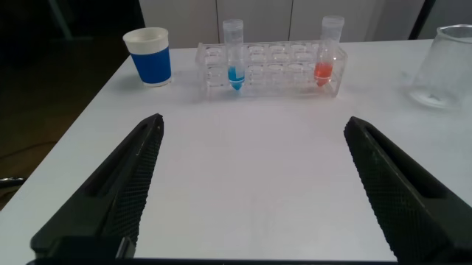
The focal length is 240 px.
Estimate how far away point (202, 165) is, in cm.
30.9
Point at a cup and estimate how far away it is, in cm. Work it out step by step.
Location: (151, 48)
Endpoints: (144, 28), (149, 86)
Span in the image = sqrt((149 - 144)^2 + (86 - 28)^2) = 58 px
Actual span ≈ 10.8 cm
Distance = focal length * actual span / span in the image = 240 * 10.8 / 58 = 44.7 cm
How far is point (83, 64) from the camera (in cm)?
233.7
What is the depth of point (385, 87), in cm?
43.1
